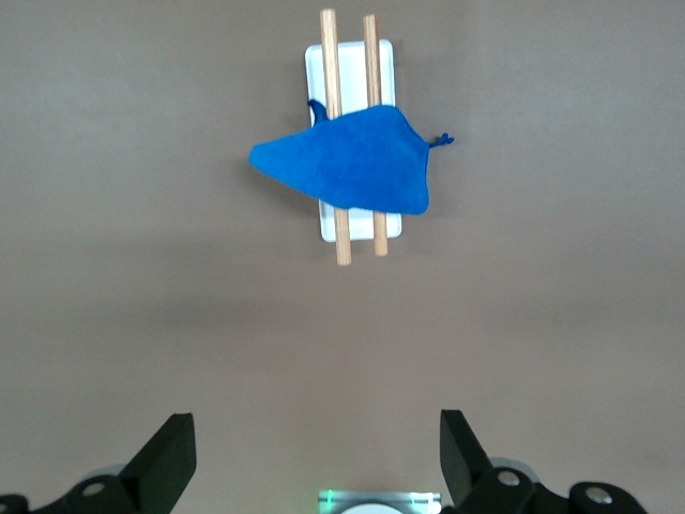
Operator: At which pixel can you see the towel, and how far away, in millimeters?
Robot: (x=348, y=161), 389mm
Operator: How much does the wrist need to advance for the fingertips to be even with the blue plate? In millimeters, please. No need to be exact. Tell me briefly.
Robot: I can't tell, because I don't see any blue plate.
